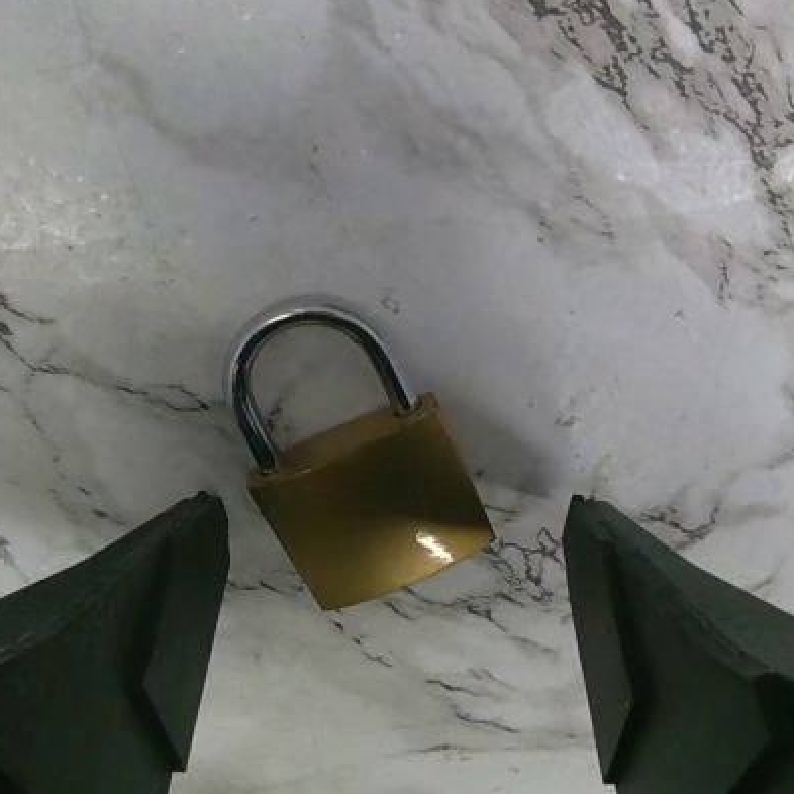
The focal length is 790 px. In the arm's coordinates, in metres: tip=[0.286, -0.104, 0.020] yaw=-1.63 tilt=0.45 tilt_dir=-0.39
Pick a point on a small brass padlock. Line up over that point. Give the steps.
Small brass padlock: pixel (372, 508)
Spot straight below the gripper: (395, 518)
Gap right in the image: about -0.004 m
Gap up in the image: about 0.003 m
Image right, in the arm's axes = (cos(yaw), sin(yaw)) = (cos(-1.63), sin(-1.63)) = (-0.059, -0.998)
Image up, in the arm's axes = (-sin(yaw), cos(yaw)) = (0.998, -0.059)
Move = gap right * image right + gap up * image up = -0.004 * (-0.059, -0.998) + 0.003 * (0.998, -0.059) = (0.003, 0.004) m
Goal = tip + move = (0.286, -0.104) + (0.003, 0.004) = (0.289, -0.100) m
Distance to move = sqrt(0.003^2 + 0.004^2) = 0.005 m
Lined up before the move (within 0.02 m)? 0.005 < 0.02, so yes
